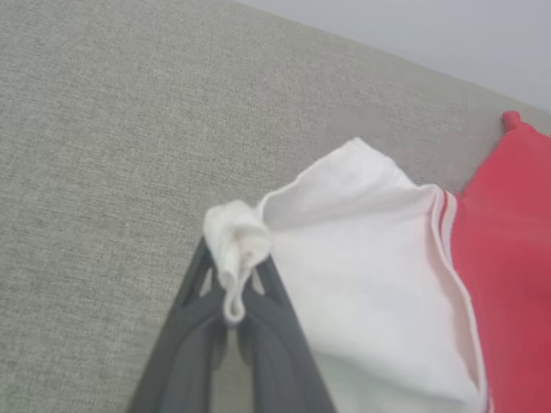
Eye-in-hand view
Guess how far the spot at pixel (519, 373) is from the lens.
[1] 99 mm [2] 208 mm [3] 47 mm [4] 23 mm
Answer: [2]
In this picture, how far from the camera is the spot at pixel (109, 302)?
[1] 107 mm [2] 165 mm
Answer: [2]
Can you tell me which is farther away, the spot at pixel (105, 311) or the spot at pixel (498, 16)?
[1] the spot at pixel (105, 311) [2] the spot at pixel (498, 16)
Answer: [2]
If I'm looking through this camera, how far away is the spot at pixel (193, 137)?
[1] 404 mm [2] 239 mm [3] 142 mm
Answer: [2]
The spot at pixel (226, 411) vs the spot at pixel (208, 77), which is nearer the lens?
[1] the spot at pixel (226, 411) [2] the spot at pixel (208, 77)
Answer: [1]
